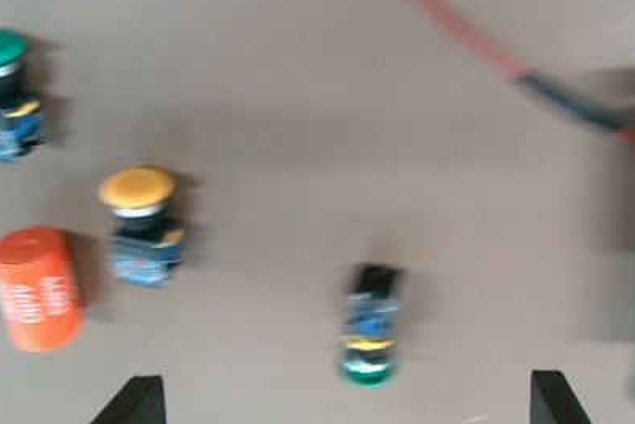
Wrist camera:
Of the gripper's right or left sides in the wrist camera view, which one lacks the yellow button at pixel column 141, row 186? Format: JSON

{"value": "right"}

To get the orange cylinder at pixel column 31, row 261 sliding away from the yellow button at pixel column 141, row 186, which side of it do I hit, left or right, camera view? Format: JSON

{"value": "right"}

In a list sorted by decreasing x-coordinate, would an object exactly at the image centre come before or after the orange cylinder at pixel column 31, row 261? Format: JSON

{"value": "before"}

